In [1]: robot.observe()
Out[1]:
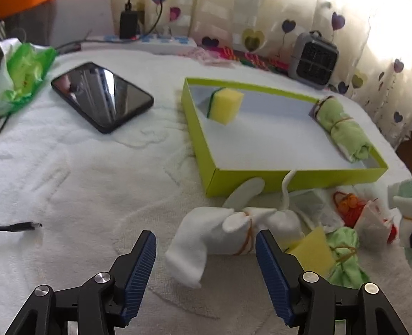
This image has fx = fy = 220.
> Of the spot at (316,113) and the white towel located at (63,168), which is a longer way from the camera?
It's the spot at (316,113).
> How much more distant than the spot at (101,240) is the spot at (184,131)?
97 mm farther.
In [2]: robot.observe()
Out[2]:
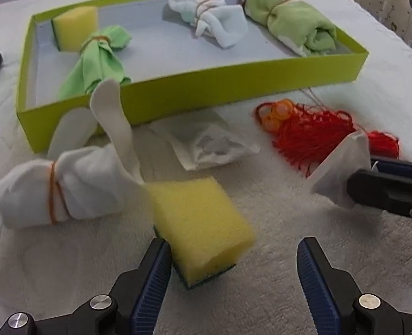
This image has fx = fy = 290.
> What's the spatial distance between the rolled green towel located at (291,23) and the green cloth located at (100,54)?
165 mm or so.
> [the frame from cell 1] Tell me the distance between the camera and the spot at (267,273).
About 89 mm.
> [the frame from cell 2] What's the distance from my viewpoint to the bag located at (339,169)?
138 mm.
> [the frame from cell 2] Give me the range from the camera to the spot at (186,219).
The spot at (186,219) sits about 115 mm away.
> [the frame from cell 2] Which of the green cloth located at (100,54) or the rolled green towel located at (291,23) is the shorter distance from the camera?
Should be the green cloth.
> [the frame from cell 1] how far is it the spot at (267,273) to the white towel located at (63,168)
About 184 mm apart.
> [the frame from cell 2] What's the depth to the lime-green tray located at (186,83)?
Approximately 170 mm.
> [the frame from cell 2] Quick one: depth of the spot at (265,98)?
Roughly 212 mm from the viewpoint.
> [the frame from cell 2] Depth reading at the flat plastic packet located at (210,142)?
I'd estimate 163 mm.
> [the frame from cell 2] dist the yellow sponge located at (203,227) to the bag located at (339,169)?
Approximately 76 mm.
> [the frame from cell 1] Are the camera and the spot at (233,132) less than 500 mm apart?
Yes
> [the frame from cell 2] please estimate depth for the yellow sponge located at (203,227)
Maybe 115 mm.
